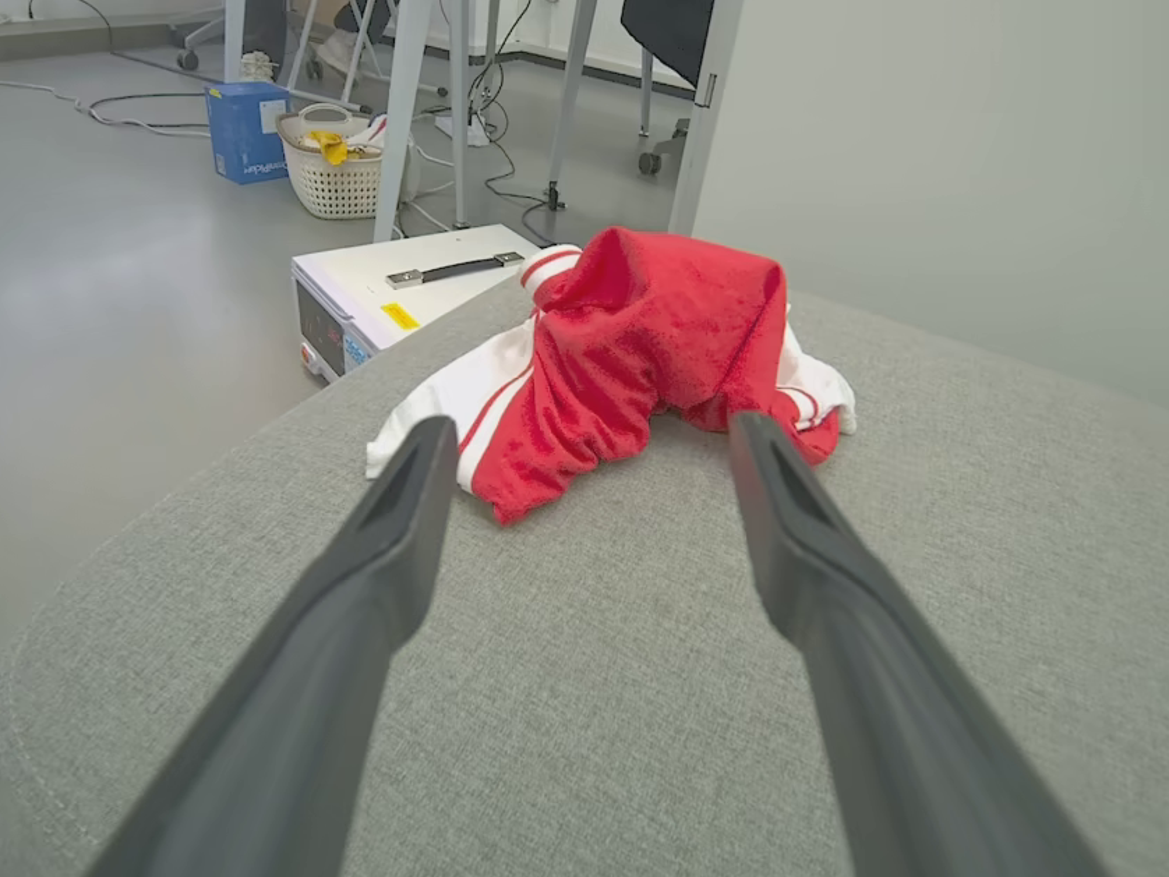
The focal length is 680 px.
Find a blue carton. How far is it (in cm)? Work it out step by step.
Pixel: (249, 103)
Edge pixels: (245, 82), (246, 183)
Span in pixels = √((246 - 245)² + (183 - 82)²) = 101 px
True span ≈ 18.9 cm
Distance from the camera = focal length · true span / span in pixels = 680 · 18.9 / 101 = 127.2 cm
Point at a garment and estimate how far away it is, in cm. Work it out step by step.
Pixel: (657, 333)
Edge pixels: (395, 409), (789, 330)
Span in pixels = √((789 - 395)² + (409 - 330)²) = 402 px
True span ≈ 17.0 cm
Distance from the camera = focal length · true span / span in pixels = 680 · 17.0 / 402 = 28.8 cm
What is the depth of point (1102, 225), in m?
0.54
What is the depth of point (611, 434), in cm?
28.1
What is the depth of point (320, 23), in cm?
202.8
